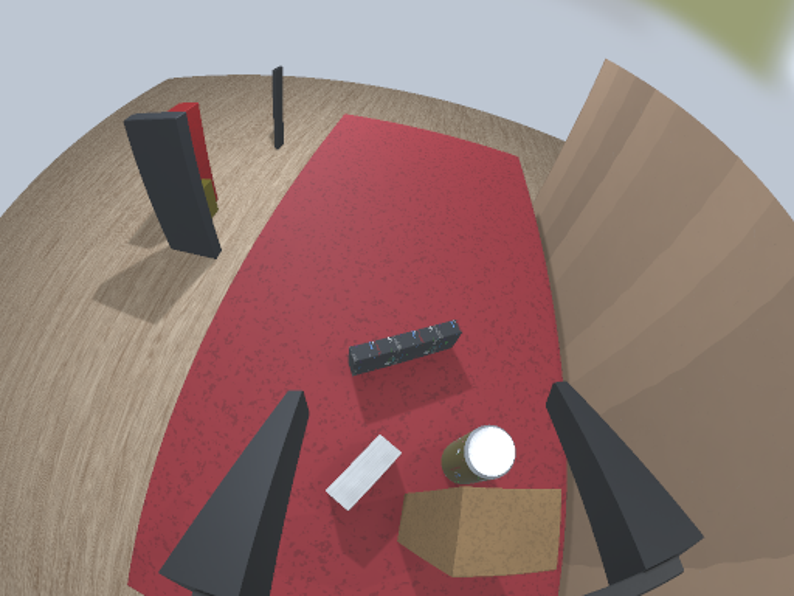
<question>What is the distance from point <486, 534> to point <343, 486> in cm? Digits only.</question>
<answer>22</answer>
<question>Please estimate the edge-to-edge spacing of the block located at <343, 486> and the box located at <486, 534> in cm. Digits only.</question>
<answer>5</answer>
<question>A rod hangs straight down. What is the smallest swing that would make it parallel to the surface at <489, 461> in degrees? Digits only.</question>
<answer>90</answer>
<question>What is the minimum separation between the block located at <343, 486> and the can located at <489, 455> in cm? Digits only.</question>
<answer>7</answer>
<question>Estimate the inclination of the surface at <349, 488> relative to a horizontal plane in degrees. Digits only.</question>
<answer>0</answer>
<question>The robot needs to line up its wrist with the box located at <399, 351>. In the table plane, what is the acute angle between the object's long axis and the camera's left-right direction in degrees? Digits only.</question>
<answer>21</answer>
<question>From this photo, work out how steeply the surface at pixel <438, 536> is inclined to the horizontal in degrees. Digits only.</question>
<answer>90</answer>
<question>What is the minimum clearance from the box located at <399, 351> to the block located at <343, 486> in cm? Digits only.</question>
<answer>11</answer>
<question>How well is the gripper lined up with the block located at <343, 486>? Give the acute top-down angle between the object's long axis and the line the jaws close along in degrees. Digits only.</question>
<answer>50</answer>
